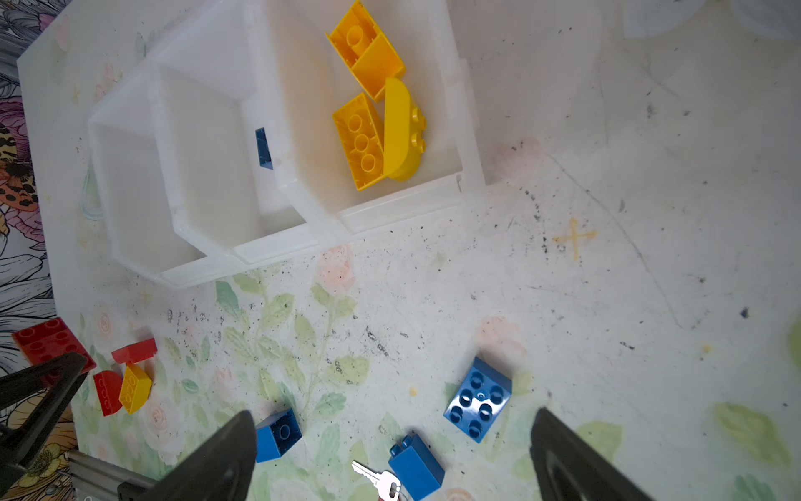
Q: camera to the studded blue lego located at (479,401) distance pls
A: Somewhere near 8.2 inches.
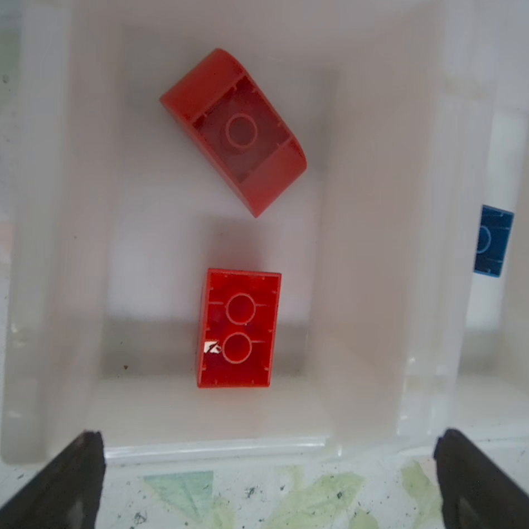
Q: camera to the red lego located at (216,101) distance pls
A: Somewhere near 5.8 inches.
